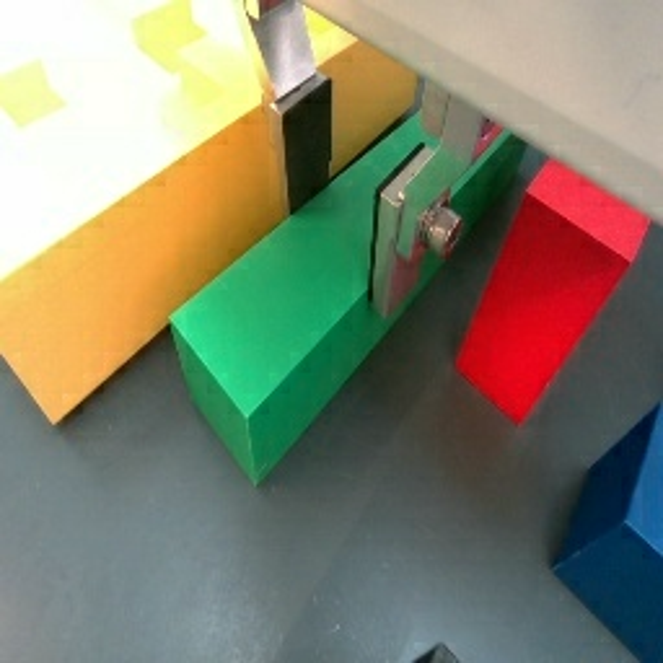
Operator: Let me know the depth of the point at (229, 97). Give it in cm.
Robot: 15.1
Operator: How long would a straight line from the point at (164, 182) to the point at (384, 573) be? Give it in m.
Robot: 0.118
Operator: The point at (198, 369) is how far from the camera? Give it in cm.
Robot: 12.3
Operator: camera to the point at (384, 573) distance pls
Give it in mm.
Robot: 127
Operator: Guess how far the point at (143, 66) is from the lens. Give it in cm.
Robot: 17.4
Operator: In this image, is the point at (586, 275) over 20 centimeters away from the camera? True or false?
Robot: false
